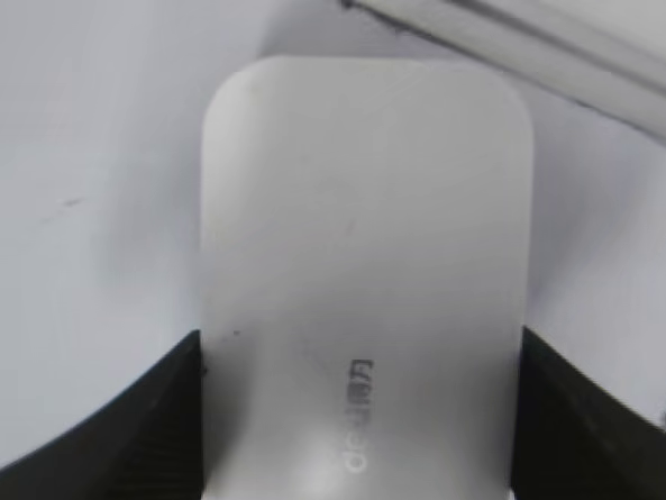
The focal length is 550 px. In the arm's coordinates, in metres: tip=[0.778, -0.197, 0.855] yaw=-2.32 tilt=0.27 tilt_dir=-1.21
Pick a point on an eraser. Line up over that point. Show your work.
Eraser: pixel (365, 282)
Where the gripper would land: (356, 364)
Error right in the image ≈ -0.001 m
Error up in the image ≈ 0.023 m
Image right, in the arm's axes = (cos(yaw), sin(yaw)) = (cos(-2.32), sin(-2.32)) = (-0.681, -0.732)
Image up, in the arm's axes = (-sin(yaw), cos(yaw)) = (0.732, -0.681)
Move = error right × image right + error up × image up = -0.001 × (-0.681, -0.732) + 0.023 × (0.732, -0.681) = (0.018, -0.015) m
Goal = tip + move = (0.778, -0.197) + (0.018, -0.015) = (0.796, -0.212) m
Length of the move = √(0.018² + (-0.015)²) = 0.023 m
Lined up before the move (within 0.02 m)? 0.023 ≥ 0.02, so no
